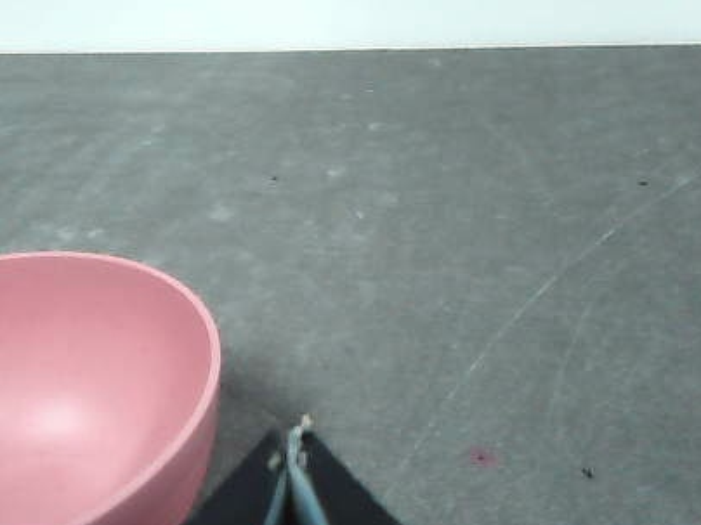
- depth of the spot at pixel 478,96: 63 centimeters
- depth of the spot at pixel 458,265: 41 centimeters
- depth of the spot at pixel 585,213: 46 centimeters
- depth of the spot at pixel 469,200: 48 centimeters
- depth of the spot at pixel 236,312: 38 centimeters
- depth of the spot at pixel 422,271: 41 centimeters
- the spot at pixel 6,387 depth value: 29 centimeters
